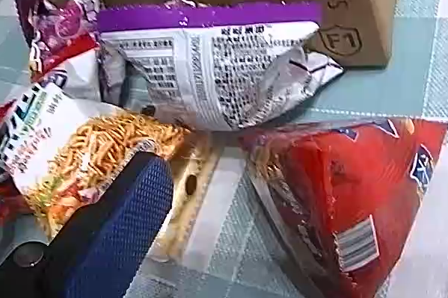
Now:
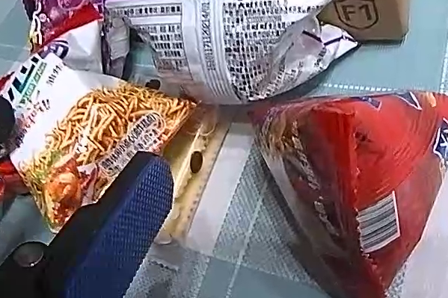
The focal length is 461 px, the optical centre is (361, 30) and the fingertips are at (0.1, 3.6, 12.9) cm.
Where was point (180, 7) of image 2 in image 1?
[172, 41]
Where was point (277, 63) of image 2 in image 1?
[264, 93]
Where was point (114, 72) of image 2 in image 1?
[111, 99]
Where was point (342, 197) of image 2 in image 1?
[320, 223]
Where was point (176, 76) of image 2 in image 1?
[170, 105]
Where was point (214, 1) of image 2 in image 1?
[203, 36]
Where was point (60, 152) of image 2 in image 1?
[62, 177]
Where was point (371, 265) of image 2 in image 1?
[351, 283]
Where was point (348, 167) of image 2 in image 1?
[324, 196]
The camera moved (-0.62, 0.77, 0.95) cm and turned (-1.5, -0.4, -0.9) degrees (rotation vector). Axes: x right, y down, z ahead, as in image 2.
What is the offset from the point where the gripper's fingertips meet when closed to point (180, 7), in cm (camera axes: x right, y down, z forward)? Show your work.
Match in image 1: (172, 41)
Lens distortion: too large to triangulate
Estimated depth ≈ 17.0 cm
Right of the camera ≈ -7.1 cm
Down from the camera ≈ -0.9 cm
From the fingertips = (right, down, depth) - fingertips = (-7.1, -0.9, 17.0) - (0.1, 3.6, 12.9) = (-7.2, -4.5, 4.1) cm
Between the fingers? no
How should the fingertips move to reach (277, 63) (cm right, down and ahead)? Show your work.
Match in image 1: (264, 93)
Lens distortion: small
Without the rotation = (264, 93) rotated by (1.5, 0.4, 0.9) degrees = (267, 79)
Shift in y = 79 - 63 = 16 px
Pixels from centre = 79 - 30 = 49 px
Depth = (focal length × move down - pixels from centre × move ahead) / shift = (461 × 0.77 - 49 × 0.95) / 16 = (354.97 - 46.55) / 16 = 308.42 / 16 = 19.3 cm
Right of the camera = (x - centre x) × depth / focal length = (277 - 361) × 19.3 / 461 = -3.5 cm
Down from the camera = (y - centre y) × depth / focal length = (63 - 30) × 19.3 / 461 = 1.4 cm
From the fingertips = (right, down, depth) - fingertips = (-3.5, 1.4, 19.3) - (0.1, 3.6, 12.9) = (-3.6, -2.2, 6.4) cm
Between the fingers? no
